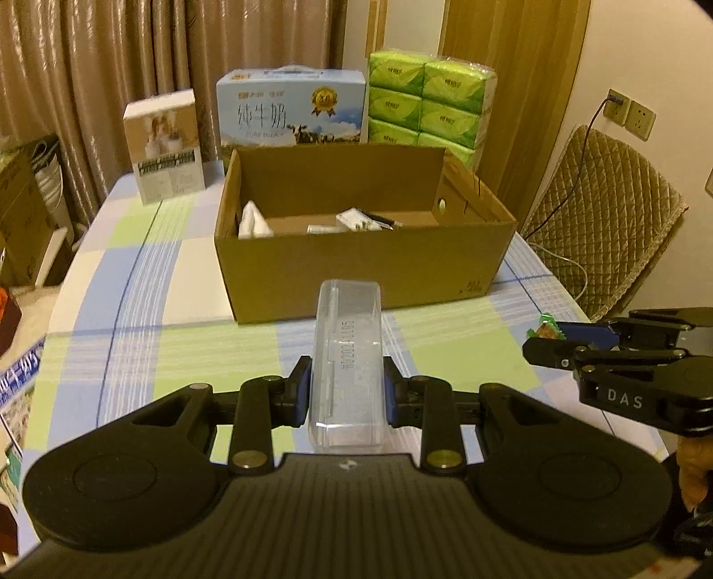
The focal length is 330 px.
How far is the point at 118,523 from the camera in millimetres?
34

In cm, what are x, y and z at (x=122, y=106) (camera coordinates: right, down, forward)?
(-99.4, -77.7, 105.3)

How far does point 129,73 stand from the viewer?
947 millimetres

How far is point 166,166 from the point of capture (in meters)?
0.503

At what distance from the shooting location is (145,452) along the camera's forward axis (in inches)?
2.13

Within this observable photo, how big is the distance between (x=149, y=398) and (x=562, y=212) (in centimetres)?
104.8

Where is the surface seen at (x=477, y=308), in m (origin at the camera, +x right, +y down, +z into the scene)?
(0.172, 0.034, 0.420)

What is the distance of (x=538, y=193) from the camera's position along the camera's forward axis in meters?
0.971

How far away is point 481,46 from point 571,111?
40.7cm

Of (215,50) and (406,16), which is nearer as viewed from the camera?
(406,16)

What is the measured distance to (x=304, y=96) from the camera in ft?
1.687

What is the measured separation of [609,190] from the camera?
650 millimetres

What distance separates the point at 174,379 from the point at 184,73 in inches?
51.49

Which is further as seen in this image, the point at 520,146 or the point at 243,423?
the point at 520,146

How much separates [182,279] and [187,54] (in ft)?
3.934

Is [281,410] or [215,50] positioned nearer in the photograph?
[281,410]

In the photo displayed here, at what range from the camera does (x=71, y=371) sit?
0.951ft

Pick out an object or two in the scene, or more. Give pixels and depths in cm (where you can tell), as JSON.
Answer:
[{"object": "checked desk", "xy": [147, 276], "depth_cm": 41.2}, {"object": "milk carton", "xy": [292, 112], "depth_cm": 53.4}, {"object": "clear plastic case", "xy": [346, 363]}, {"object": "open cardboard box", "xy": [357, 263], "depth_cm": 33.7}]
